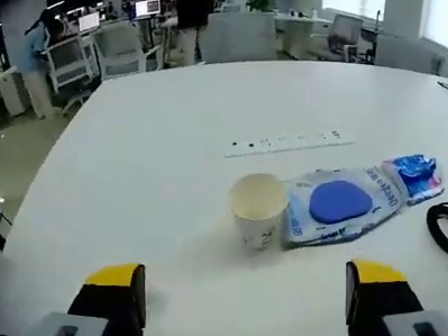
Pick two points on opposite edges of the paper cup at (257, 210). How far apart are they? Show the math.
Actual span ≈ 6.0 cm
Opposite edges: (235, 218), (287, 201)
Apparent span = √((287 − 235)² + (218 − 201)²) = 55 px
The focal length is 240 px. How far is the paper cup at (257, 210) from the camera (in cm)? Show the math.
Depth = focal length × actual span ÷ apparent span = 240 × 6.0 ÷ 55 = 26.2 cm
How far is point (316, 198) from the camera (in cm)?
34.3
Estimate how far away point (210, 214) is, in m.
0.340
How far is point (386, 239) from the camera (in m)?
0.295
